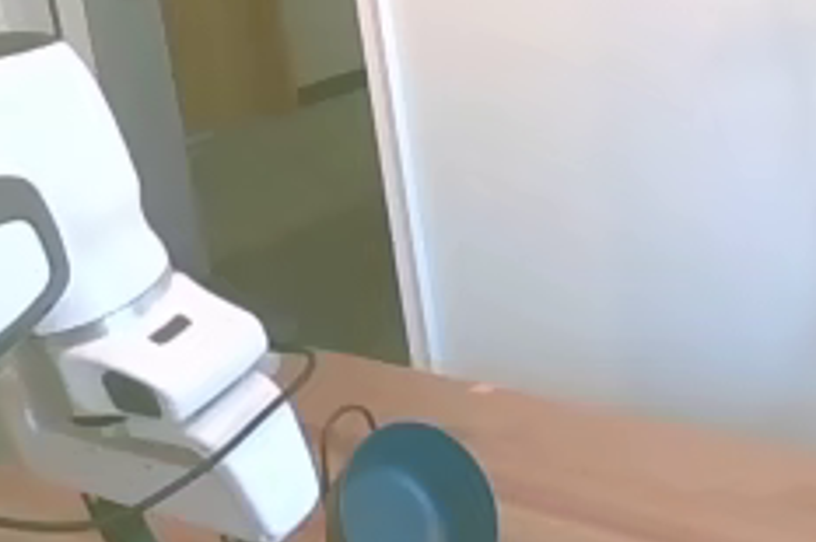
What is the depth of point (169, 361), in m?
0.627
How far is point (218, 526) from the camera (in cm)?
69.0
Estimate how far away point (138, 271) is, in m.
0.647
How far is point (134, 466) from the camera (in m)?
0.695
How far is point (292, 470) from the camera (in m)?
0.651
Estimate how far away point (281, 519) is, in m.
0.646
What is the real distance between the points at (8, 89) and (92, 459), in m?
0.222
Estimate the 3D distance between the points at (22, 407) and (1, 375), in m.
0.020
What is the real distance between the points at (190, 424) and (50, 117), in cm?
15.2
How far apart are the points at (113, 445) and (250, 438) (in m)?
0.102
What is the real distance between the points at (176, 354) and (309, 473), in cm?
8.9
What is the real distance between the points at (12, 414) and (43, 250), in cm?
19.5
